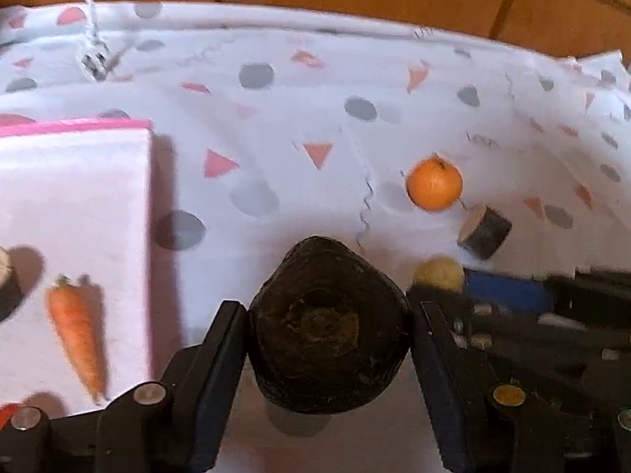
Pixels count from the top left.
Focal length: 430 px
Say the carrot is blown rightward. Does it drift toward the edge or the middle of the image? -> the middle
If the arm on the image's left takes whichever of the two is further left, which does it take, the orange at [434, 184] or the carrot? -> the carrot
If the carrot and the orange at [434, 184] were slid sideways until both sat on one line of sight from the camera, which would be hidden behind the other, the orange at [434, 184] or the carrot? -> the orange
Would the claim 'the dark avocado-like fruit at [329, 320] sits to the left of the orange at [434, 184] from the camera's view' be a mistake? -> no
If objects in the photo were listed from top to bottom, which of the orange at [434, 184] or the carrot would come later? -> the carrot
